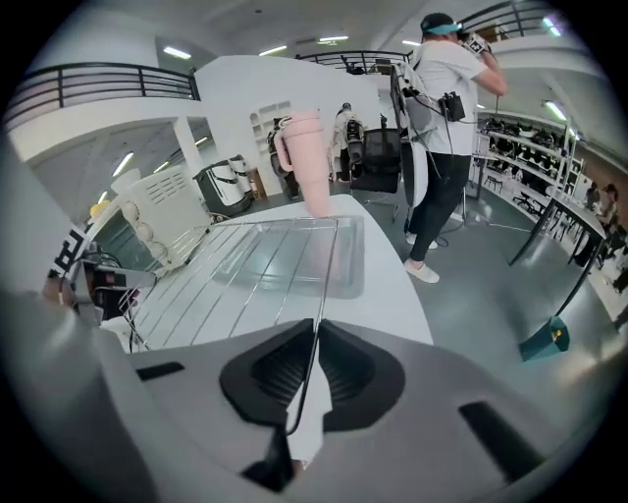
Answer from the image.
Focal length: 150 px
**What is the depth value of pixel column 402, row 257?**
118.6 centimetres.

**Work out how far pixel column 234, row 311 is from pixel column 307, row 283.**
13.8 centimetres.

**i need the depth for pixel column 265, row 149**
287.3 centimetres.

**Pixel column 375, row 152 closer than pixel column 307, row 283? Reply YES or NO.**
NO.

